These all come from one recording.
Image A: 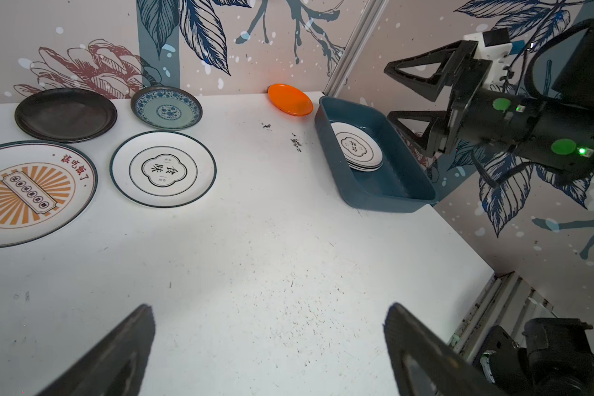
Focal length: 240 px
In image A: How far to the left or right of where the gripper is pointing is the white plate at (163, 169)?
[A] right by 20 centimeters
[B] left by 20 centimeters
B
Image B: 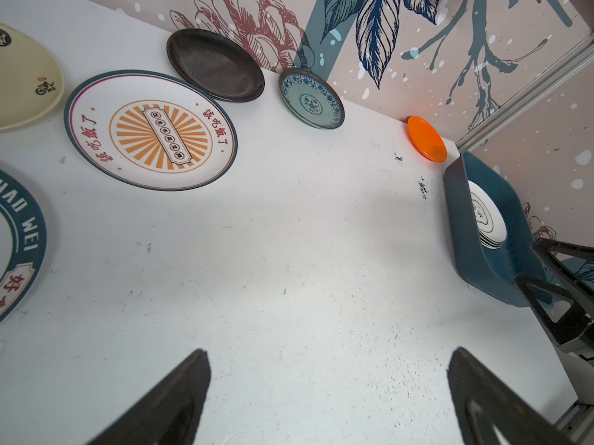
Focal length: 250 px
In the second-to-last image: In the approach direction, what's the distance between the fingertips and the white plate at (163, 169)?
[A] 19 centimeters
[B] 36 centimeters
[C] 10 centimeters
B
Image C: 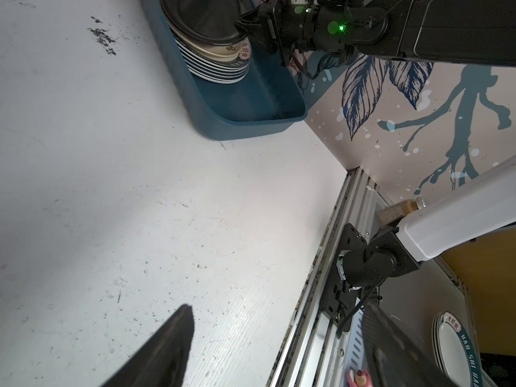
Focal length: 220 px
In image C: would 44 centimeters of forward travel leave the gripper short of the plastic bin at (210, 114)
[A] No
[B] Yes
A
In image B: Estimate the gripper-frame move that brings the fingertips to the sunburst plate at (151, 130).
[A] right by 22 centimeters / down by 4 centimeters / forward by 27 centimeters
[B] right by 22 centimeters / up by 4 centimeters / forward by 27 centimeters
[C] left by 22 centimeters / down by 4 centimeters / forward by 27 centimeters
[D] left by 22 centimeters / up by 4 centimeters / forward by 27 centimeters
D
